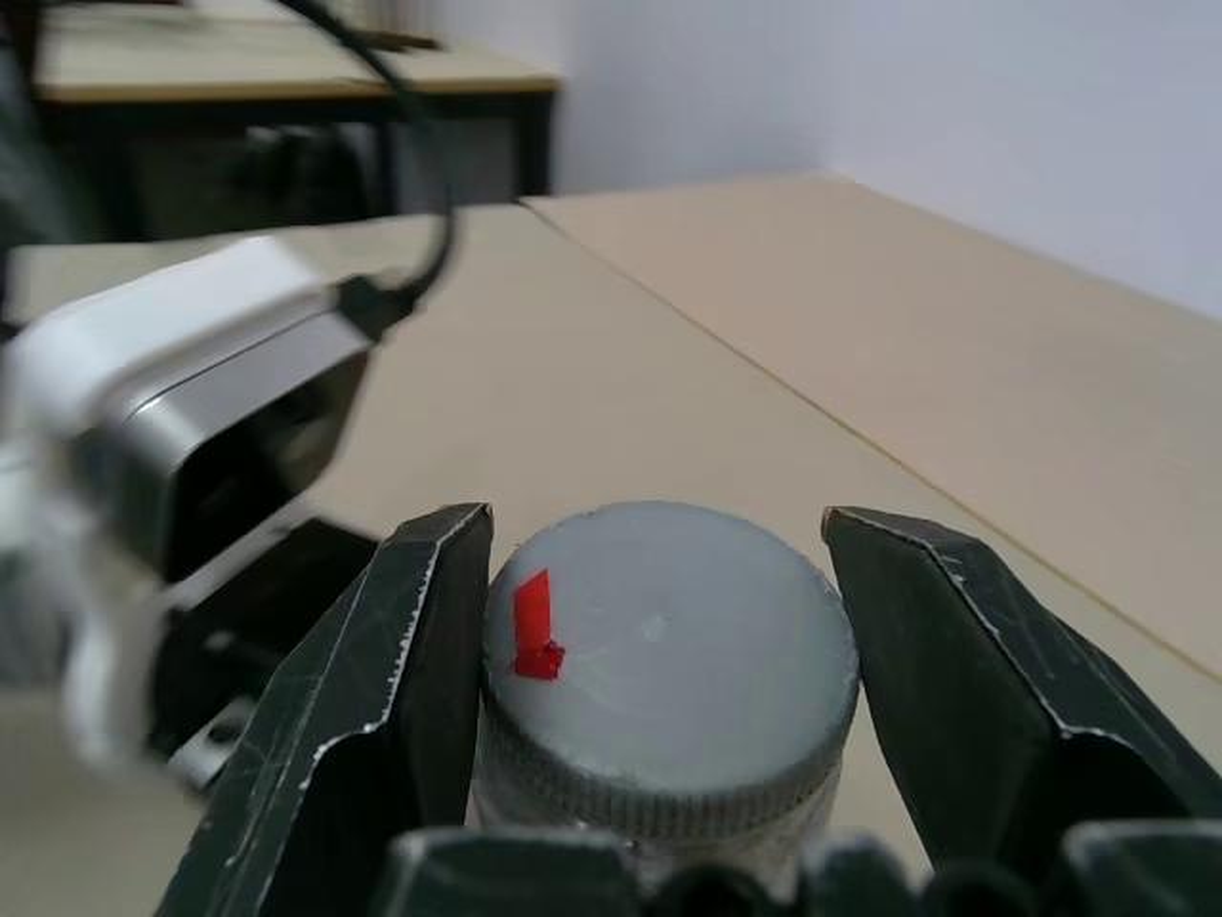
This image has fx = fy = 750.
Would a ruler show the grey lid as wider than 80 millimeters? Answer: No
